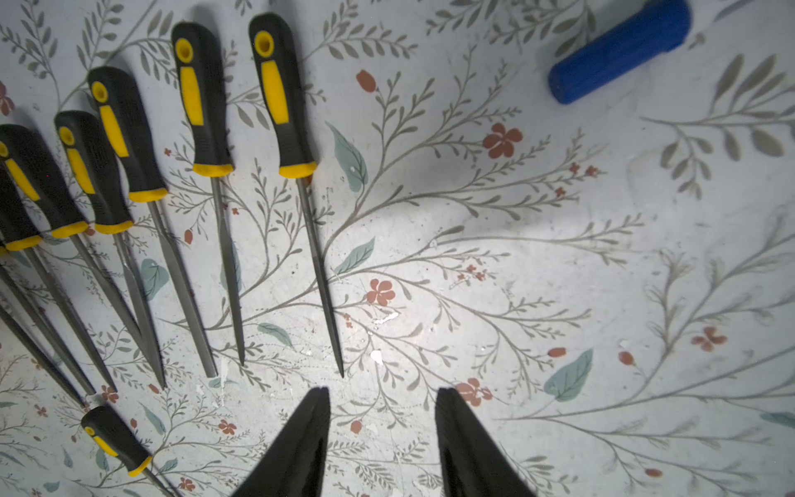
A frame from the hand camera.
Aligning the fingers with the blue tube seen at (619, 51), as seen in the wrist camera, takes a vertical move of 10.0 centimetres up.
The fingertips would draw level with the blue tube seen at (619, 51) after a forward move of 5.0 centimetres.
Compared with the jaws, the blue tube seen at (619, 51) is off to the right.
